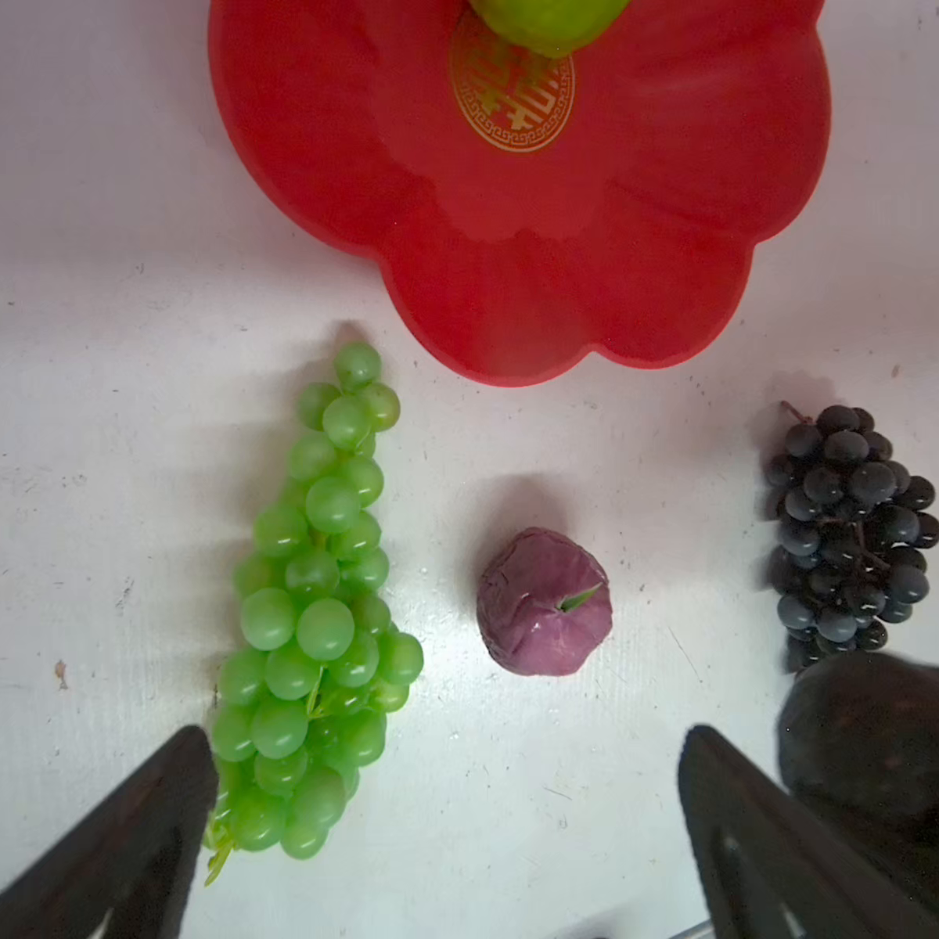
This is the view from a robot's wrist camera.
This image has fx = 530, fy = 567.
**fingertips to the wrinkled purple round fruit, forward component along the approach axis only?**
Roughly 10.3 cm.

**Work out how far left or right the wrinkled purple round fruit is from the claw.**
Right by 4.0 cm.

